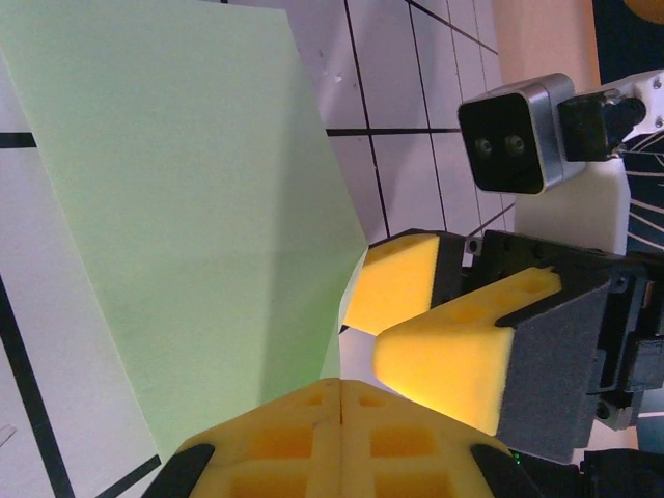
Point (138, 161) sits 13.0 centimetres from the camera.
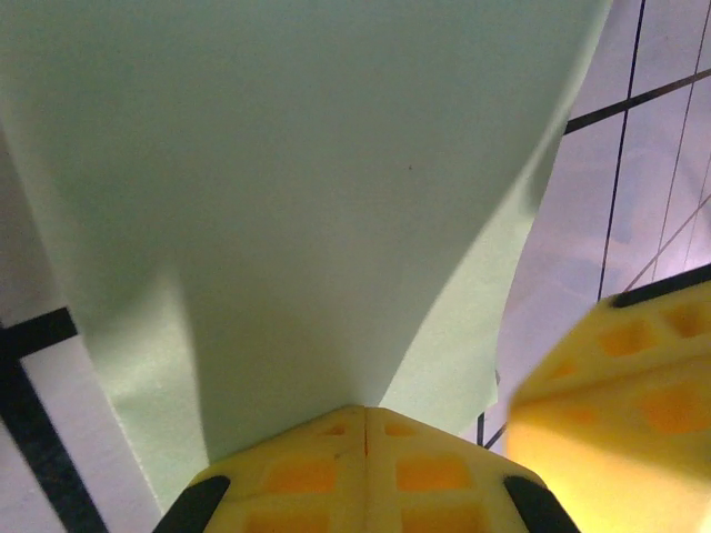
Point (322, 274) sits 7.5 centimetres from the camera.
